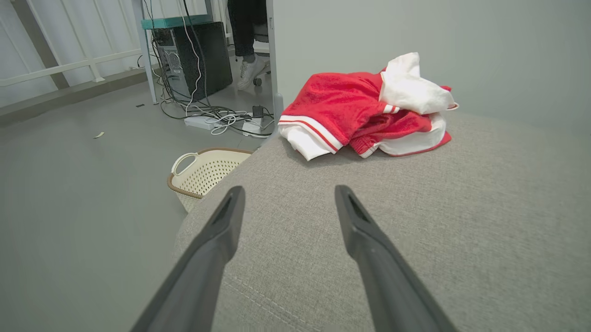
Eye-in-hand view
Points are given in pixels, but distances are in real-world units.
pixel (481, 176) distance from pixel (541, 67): 55.4cm
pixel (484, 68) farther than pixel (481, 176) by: 32.9cm
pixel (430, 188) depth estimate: 24.5cm
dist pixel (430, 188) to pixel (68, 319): 81.5cm
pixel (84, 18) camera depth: 159.0cm
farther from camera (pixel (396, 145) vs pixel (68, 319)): pixel (68, 319)
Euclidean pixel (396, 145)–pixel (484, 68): 54.0cm
